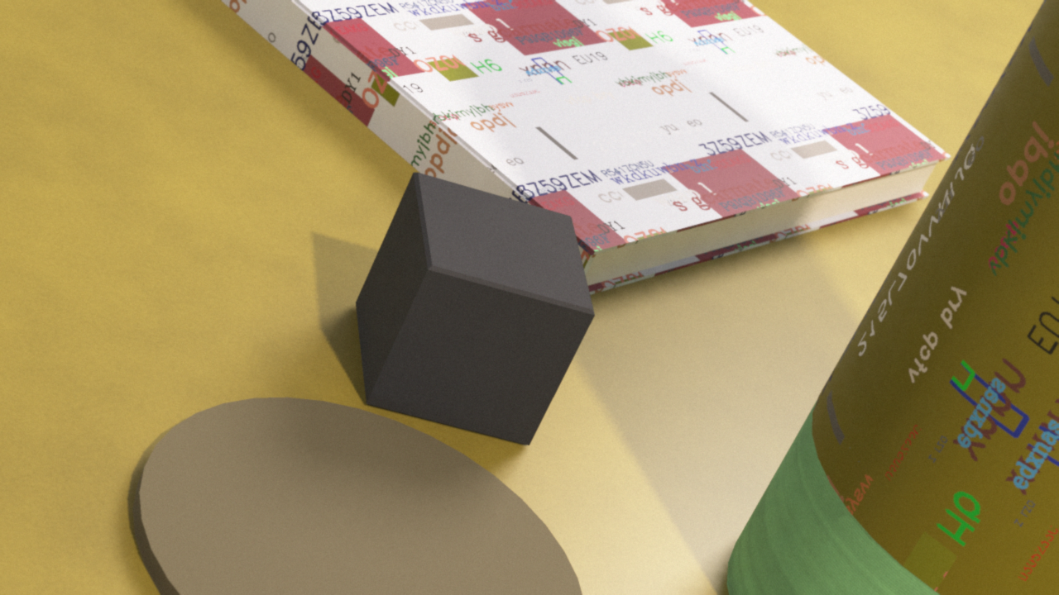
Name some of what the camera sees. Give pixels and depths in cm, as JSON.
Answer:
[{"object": "block", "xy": [471, 310], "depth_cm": 51.4}]

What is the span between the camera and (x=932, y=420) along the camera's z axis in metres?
0.47

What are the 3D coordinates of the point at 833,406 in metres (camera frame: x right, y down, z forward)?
(0.059, 0.021, 0.498)

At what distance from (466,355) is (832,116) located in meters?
0.21

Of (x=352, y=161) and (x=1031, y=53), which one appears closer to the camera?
(x=1031, y=53)

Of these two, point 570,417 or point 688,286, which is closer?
point 570,417

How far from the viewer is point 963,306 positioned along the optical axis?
18.24 inches

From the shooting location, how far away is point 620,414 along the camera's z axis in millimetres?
560

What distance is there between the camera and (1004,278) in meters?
0.46

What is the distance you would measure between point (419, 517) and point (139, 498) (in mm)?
57

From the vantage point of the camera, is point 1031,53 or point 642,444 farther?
point 642,444

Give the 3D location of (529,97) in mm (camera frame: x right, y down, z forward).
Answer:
(0, -49, 635)

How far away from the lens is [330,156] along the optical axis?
1.974 ft

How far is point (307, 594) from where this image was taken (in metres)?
0.46

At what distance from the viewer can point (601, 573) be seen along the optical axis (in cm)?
50.9

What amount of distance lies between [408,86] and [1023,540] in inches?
8.35

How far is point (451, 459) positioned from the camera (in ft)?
1.69

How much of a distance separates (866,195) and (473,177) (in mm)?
133
